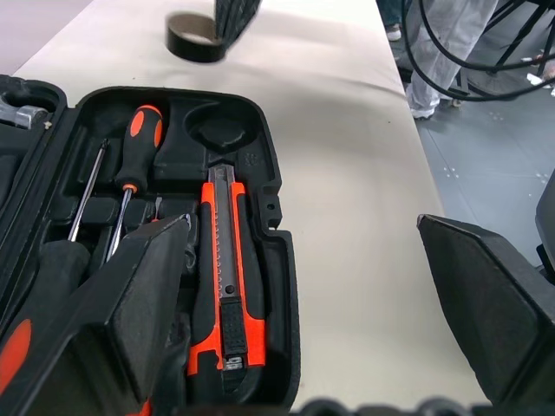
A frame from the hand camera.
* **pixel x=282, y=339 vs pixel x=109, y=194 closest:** Pixel x=282, y=339
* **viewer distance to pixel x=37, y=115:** 0.24 metres
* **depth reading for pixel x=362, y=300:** 0.21 metres
